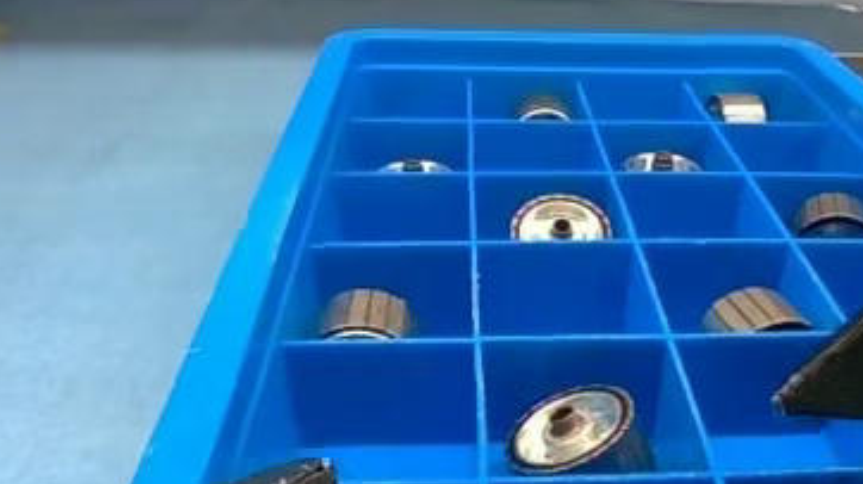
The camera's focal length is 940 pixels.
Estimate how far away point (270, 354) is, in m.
0.221
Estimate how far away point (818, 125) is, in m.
0.385
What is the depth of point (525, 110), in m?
0.414
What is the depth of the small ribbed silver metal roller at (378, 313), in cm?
24.9
